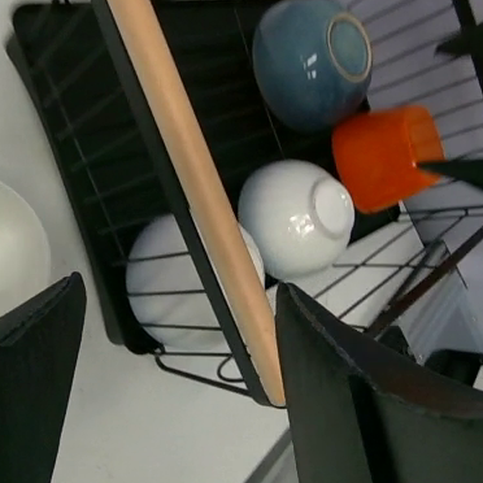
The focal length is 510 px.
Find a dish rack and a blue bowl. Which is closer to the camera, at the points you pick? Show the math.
Dish rack: at (133, 59), depth ≈ 24.5 cm
Blue bowl: at (312, 48), depth ≈ 48.8 cm
Depths: 24.5 < 48.8
Closer to the camera: dish rack
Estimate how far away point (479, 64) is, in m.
0.542
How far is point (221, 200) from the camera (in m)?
0.248
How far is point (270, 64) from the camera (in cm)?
50.2
